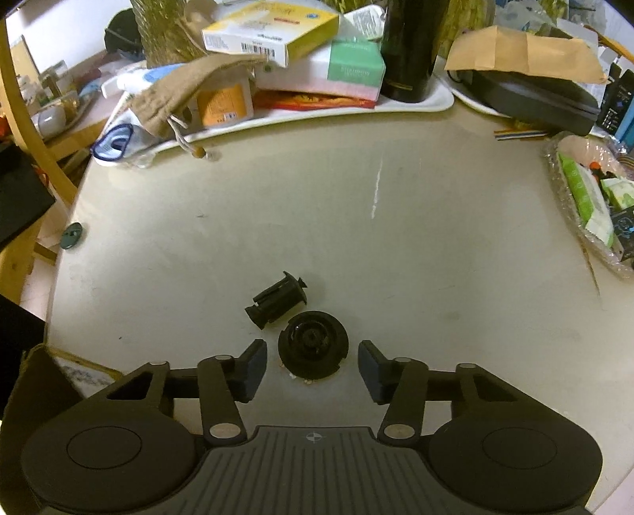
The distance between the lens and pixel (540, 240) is 215 mm.
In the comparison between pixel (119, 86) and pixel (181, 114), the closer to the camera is pixel (181, 114).
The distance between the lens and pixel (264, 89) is 273 mm.
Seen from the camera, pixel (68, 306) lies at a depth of 192 mm.
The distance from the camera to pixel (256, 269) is 206 mm.
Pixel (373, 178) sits 244 mm from the camera.
